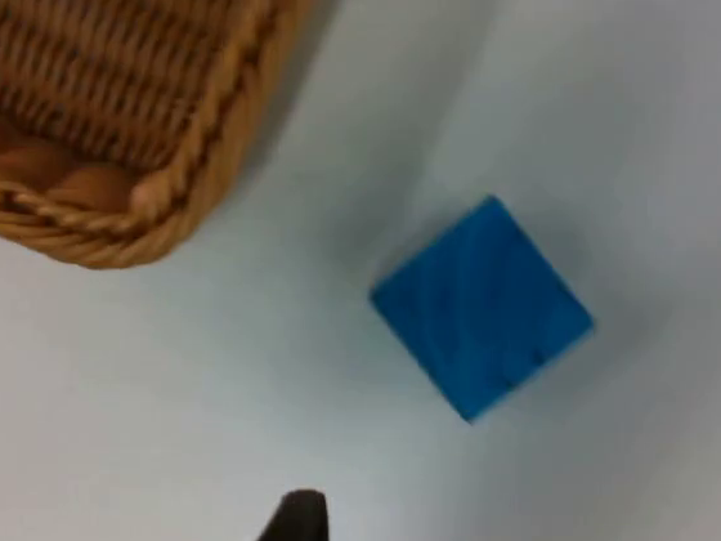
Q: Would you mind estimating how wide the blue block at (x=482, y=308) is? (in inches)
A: Roughly 1.9 in.
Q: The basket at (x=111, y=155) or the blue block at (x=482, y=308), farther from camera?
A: That would be the basket.
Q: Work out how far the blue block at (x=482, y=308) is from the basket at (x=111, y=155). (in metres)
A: They're about 0.139 m apart.
